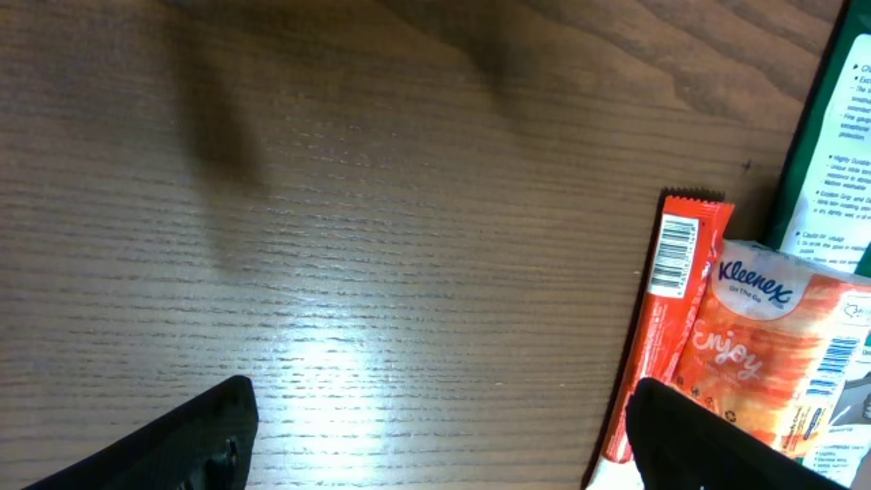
Operator: Robot self-check: advance 0.03 m in gripper direction; still short of the orange Kleenex pack at pixel x=779, y=334? Yes or no?
Robot: Yes.
Operator: In the end effector's frame, what displacement reaches the orange stick pack at pixel x=694, y=219?
Robot: Right: 0.104 m, up: 0.003 m, forward: 0.094 m.
Operator: Where does the orange Kleenex pack at pixel x=779, y=334 sit laterally compared with the fingertips?
Robot: Right: 0.130 m.
